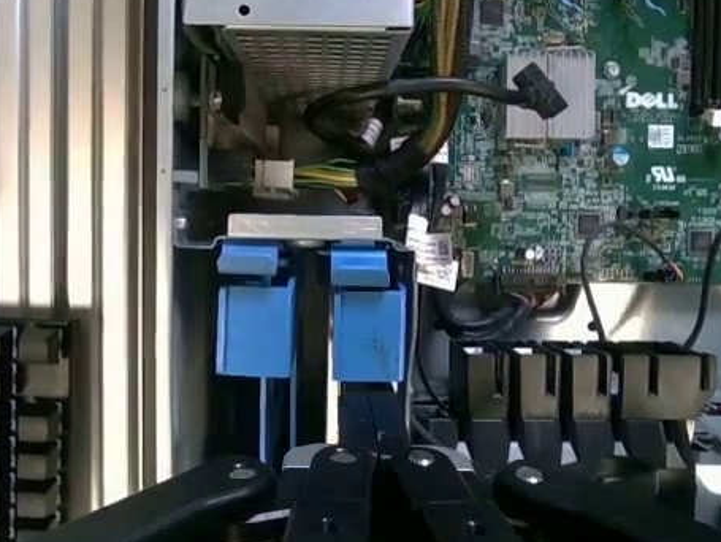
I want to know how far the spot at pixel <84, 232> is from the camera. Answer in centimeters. 33 cm
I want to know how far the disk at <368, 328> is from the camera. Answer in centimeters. 18 cm
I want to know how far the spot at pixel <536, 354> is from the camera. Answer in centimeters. 25 cm
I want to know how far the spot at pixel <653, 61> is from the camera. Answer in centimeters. 32 cm
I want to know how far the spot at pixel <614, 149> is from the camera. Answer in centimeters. 32 cm
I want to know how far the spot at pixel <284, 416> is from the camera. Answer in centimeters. 22 cm
